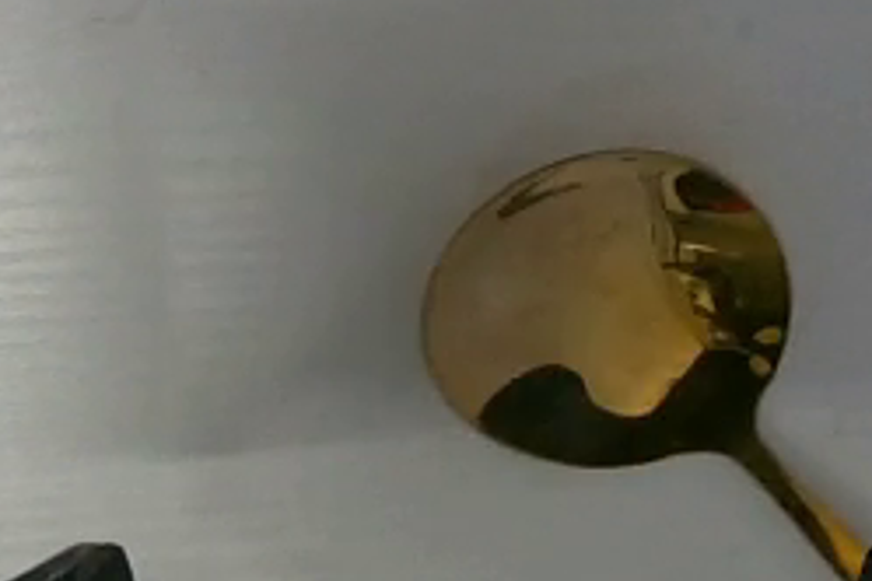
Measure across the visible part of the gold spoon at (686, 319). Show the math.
Physical span ≈ 3.7 cm
Opposite edges: (629, 464), (738, 188)
Apparent span = √((738 - 629)² + (464 - 188)²) = 297 px
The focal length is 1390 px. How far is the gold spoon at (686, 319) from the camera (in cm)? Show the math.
Depth = focal length · physical span / apparent span = 1390 · 3.7 / 297 = 17.3 cm
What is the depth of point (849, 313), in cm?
16.2
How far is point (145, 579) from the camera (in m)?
0.172
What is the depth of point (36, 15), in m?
0.138
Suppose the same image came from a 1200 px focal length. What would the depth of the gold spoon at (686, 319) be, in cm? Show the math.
Depth = focal length · physical span / apparent span = 1200 · 3.7 / 297 = 14.9 cm
